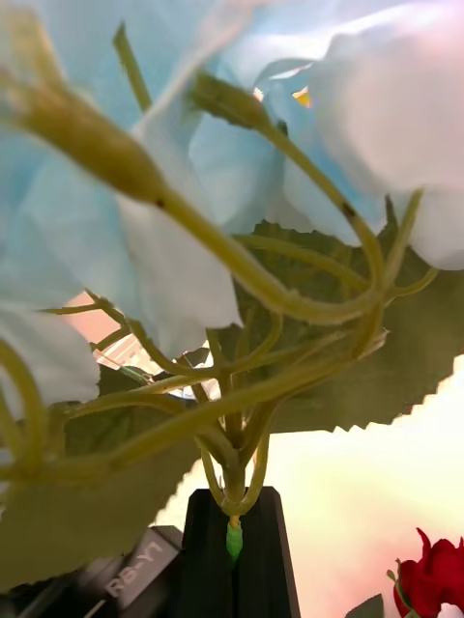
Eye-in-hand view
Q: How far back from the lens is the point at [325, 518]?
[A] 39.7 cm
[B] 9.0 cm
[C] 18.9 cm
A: A
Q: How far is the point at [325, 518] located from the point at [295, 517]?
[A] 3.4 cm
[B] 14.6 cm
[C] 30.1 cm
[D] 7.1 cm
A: A
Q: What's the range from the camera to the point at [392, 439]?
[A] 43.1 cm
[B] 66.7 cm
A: A
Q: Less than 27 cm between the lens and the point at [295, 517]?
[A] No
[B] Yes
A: A
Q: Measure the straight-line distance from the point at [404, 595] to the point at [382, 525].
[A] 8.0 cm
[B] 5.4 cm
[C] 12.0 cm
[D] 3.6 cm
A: A
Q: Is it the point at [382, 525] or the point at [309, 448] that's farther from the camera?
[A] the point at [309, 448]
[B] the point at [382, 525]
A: A
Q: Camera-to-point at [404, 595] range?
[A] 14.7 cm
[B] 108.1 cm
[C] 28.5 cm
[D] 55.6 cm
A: C
